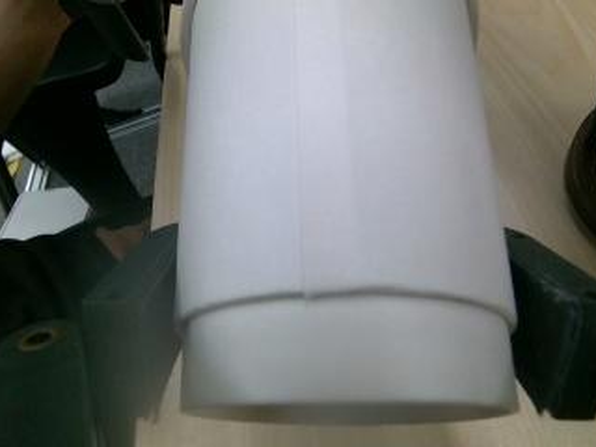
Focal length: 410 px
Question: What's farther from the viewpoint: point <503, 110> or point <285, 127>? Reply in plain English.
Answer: Of point <503, 110> and point <285, 127>, the camera is farther from point <503, 110>.

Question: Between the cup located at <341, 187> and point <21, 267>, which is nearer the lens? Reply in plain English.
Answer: Out of point <21, 267> and the cup located at <341, 187>, closest to the camera is the cup located at <341, 187>.

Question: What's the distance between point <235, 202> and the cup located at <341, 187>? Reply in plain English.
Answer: The 3D distance between point <235, 202> and the cup located at <341, 187> comes to 0.016 meters.

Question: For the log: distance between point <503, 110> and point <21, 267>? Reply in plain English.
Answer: A straight line from point <503, 110> to point <21, 267> would be 0.350 meters long.

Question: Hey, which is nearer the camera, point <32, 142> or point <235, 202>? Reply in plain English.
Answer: Of point <32, 142> and point <235, 202>, the shallower in depth is point <235, 202>.

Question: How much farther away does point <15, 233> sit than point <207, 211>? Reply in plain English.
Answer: The distance from the camera to point <15, 233> exceeds that to point <207, 211> by 0.864 meters.

